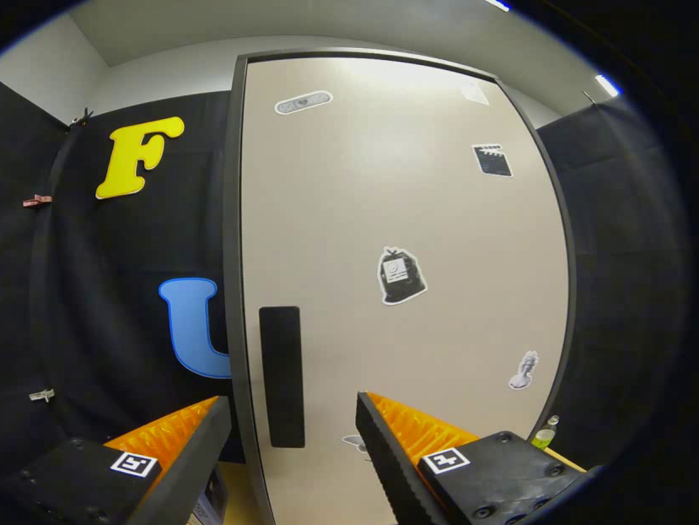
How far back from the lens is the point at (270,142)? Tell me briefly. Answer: 9.6 inches, roughly.
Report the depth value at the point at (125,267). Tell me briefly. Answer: 21.3 inches.
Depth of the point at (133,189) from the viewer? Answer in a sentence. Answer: I'd say 22.6 inches.
